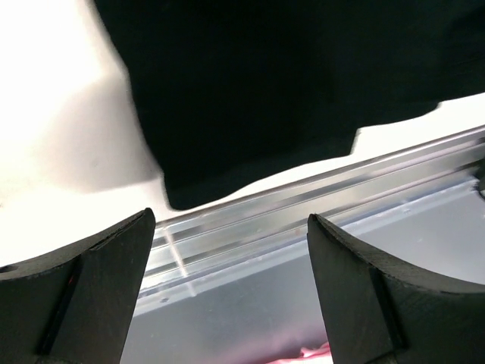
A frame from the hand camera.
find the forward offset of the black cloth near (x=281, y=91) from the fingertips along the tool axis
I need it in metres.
0.055
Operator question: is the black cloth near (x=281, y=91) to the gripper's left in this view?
No.
